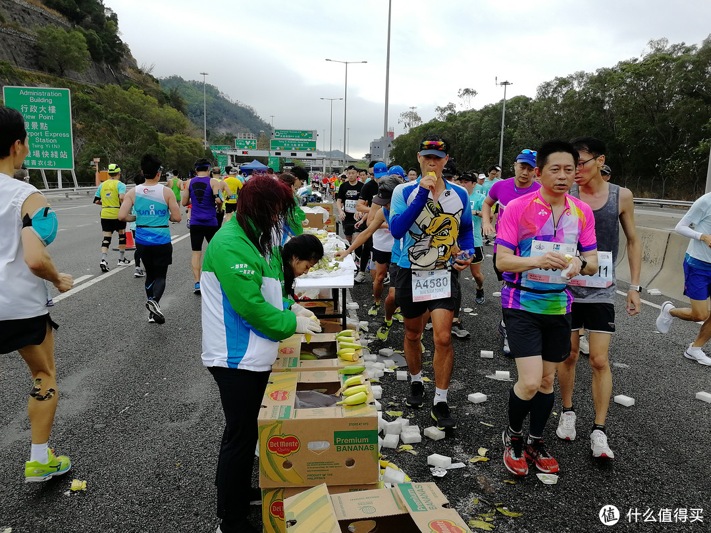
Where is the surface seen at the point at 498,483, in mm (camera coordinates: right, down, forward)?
(948, 1446, 3381)

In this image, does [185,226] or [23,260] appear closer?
[23,260]

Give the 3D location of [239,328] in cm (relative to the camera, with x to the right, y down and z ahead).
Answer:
(-62, 33, 271)

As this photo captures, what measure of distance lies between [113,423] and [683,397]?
513 cm

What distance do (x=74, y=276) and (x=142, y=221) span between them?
4027 millimetres

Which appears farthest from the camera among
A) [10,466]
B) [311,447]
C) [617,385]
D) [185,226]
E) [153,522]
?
[185,226]

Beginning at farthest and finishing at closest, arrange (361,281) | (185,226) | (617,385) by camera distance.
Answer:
1. (185,226)
2. (361,281)
3. (617,385)

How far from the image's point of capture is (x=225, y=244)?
8.63ft

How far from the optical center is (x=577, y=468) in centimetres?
356

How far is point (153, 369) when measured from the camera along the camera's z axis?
5.41 meters

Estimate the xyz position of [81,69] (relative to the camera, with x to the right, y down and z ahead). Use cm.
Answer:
(-3646, -2622, 6762)

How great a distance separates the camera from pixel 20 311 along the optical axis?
3.00m

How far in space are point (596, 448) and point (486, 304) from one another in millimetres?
4704

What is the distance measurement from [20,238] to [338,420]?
2151 millimetres

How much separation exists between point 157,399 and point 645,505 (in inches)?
155

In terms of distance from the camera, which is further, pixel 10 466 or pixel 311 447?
pixel 10 466

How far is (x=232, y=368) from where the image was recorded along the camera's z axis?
2.74 metres

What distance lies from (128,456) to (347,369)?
1844 millimetres

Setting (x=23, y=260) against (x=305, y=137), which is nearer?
(x=23, y=260)

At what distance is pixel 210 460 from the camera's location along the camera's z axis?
3641 mm

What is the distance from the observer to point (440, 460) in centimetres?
359

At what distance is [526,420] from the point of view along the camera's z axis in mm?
4262

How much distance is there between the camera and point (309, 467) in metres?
2.53
